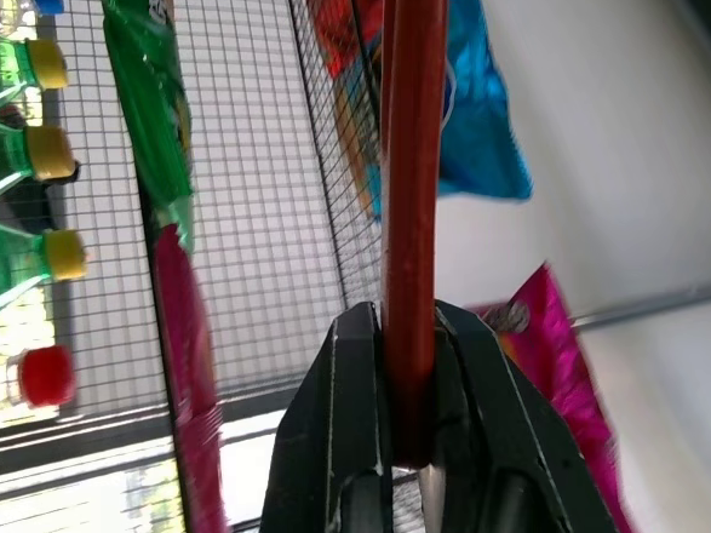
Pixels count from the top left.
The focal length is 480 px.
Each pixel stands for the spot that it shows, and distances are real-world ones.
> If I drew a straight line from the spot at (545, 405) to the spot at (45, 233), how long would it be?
11.7 inches
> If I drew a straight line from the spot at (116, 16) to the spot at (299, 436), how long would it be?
7.4 inches
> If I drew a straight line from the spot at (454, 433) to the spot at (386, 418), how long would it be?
0.4 inches
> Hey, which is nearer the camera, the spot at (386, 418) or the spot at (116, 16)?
the spot at (386, 418)
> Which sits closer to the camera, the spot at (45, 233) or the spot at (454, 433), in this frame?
the spot at (454, 433)
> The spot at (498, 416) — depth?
2.5 inches
